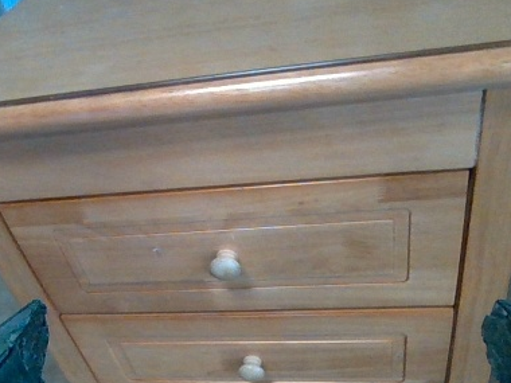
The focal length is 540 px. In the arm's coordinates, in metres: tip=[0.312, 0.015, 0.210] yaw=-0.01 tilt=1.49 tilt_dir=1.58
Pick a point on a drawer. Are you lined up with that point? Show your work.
Drawer: at (225, 247)
Spot straight below the gripper: below the image
Error right in the image ~ -0.046 m
Error up in the image ~ 0.272 m
Image right, in the arm's axes = (cos(yaw), sin(yaw)) = (cos(-0.01), sin(-0.01)) = (1.000, -0.010)
Image up, in the arm's axes = (-sin(yaw), cos(yaw)) = (0.010, 1.000)
Move = error right * image right + error up * image up = -0.046 * (1.000, -0.010) + 0.272 * (0.010, 1.000) = (-0.043, 0.272) m
New position = tip + move = (0.312, 0.015) + (-0.043, 0.272) = (0.269, 0.287) m
Length of the move = sqrt((-0.043)**2 + 0.272**2) = 0.275 m
Lined up (within 0.02 m)? 0.275 >= 0.02, so no
